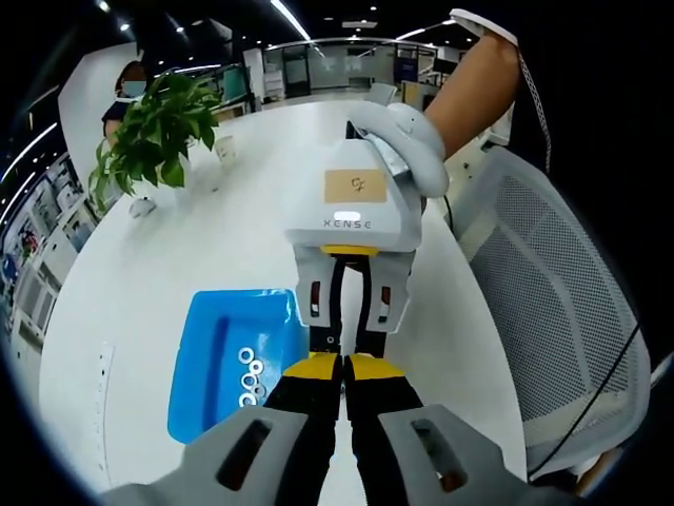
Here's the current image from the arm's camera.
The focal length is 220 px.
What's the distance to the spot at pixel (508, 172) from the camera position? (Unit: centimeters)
24.4 cm.
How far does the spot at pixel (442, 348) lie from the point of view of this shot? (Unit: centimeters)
20.9 cm.
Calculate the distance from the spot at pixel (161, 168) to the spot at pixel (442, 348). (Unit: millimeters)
589 mm.
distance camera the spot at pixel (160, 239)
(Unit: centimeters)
36.6 cm.
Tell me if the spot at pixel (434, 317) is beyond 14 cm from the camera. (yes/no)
Yes.
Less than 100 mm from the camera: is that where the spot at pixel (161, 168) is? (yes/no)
No.
